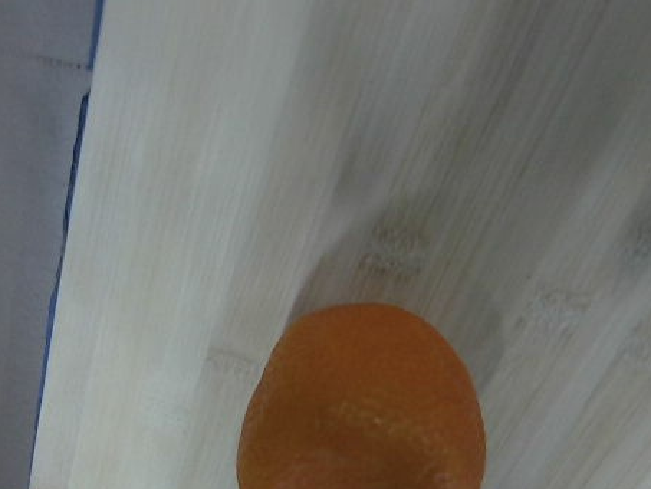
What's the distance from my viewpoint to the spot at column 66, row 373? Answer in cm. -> 23.4cm
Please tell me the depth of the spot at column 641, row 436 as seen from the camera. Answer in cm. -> 23.5cm
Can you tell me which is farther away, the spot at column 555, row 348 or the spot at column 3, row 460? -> The spot at column 3, row 460
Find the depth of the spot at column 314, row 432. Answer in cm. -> 16.2cm
